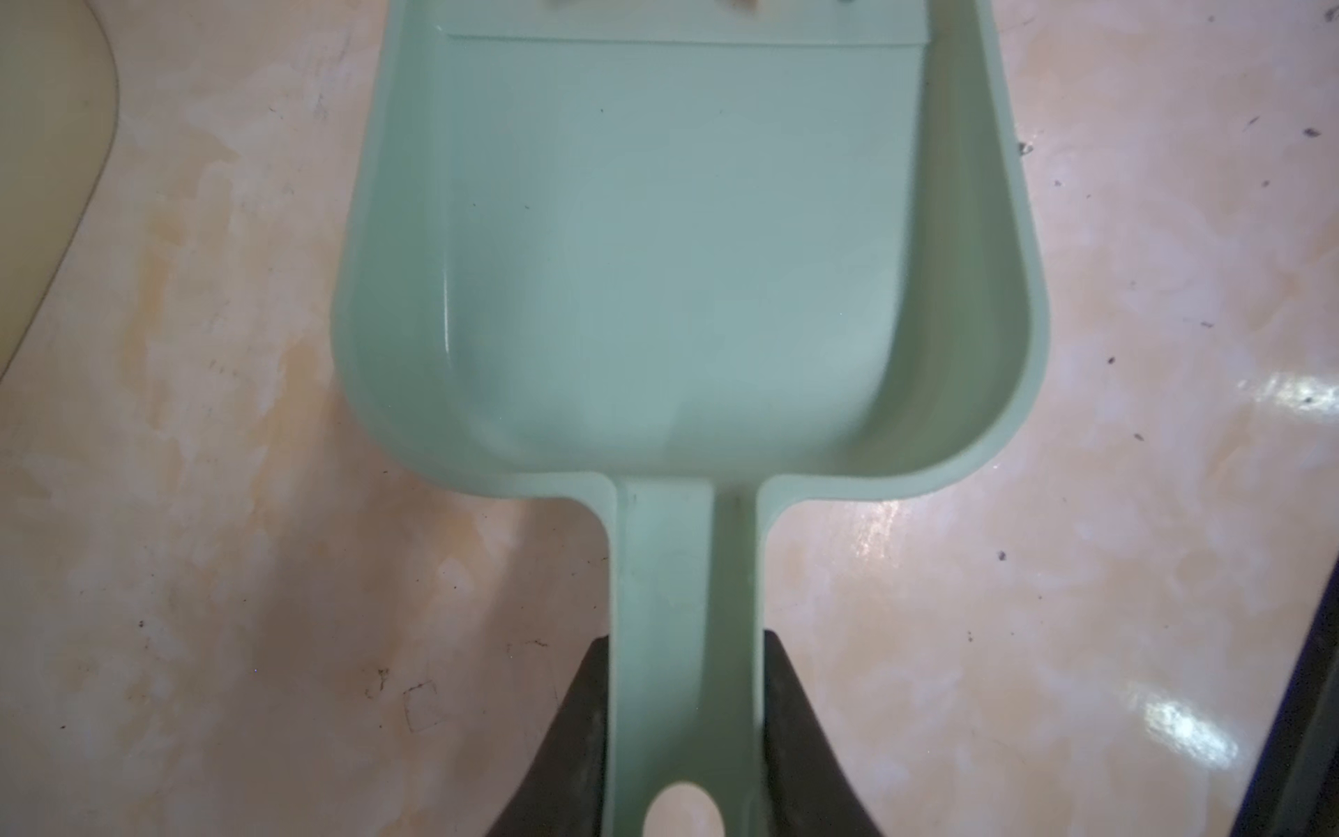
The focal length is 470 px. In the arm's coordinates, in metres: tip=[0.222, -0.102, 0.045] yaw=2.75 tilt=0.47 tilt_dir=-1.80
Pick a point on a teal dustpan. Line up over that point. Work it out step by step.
Teal dustpan: pixel (690, 300)
Going straight down, the gripper lands at: (670, 671)
Error right in the picture ≈ 0.003 m
Error up in the picture ≈ 0.076 m
Picture right, in the arm's axes = (cos(yaw), sin(yaw)) = (cos(2.75), sin(2.75)) = (-0.924, 0.382)
Picture up, in the arm's axes = (-sin(yaw), cos(yaw)) = (-0.382, -0.924)
Move = error right × picture right + error up × picture up = 0.003 × (-0.924, 0.382) + 0.076 × (-0.382, -0.924) = (-0.032, -0.069) m
Goal = tip + move = (0.222, -0.102) + (-0.032, -0.069) = (0.190, -0.171) m
Length of the move = √((-0.032)² + (-0.069)²) = 0.076 m
Lined up before the move (within 0.02 m)? 0.076 ≥ 0.02, so no
